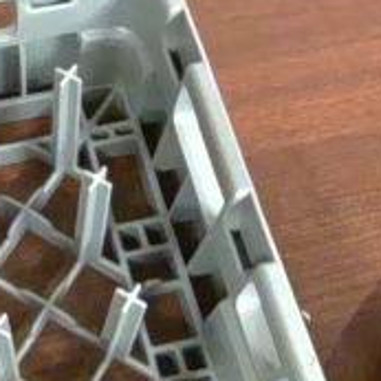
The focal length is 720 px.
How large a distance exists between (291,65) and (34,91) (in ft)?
0.52

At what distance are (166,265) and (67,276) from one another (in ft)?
0.17

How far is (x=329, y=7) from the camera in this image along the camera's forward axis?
0.49m

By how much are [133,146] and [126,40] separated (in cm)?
5.6

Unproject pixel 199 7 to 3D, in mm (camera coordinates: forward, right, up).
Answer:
(474, 2, 114)

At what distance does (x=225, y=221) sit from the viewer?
0.31m

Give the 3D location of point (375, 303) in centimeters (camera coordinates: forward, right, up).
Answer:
(39.8, 9.4, -6.0)

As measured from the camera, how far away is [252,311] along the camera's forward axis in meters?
0.30

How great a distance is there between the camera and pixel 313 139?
441mm

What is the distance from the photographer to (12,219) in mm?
367

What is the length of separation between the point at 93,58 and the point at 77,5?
3.9 cm

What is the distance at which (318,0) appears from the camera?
1.612ft

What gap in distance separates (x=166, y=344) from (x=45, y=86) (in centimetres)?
15.8

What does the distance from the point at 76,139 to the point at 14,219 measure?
0.05 meters

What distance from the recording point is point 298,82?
1.507 ft

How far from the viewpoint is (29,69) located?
38.7 centimetres

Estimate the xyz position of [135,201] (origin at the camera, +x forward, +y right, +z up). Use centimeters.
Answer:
(38.9, -3.1, -0.6)

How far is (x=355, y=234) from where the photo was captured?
41.6 cm
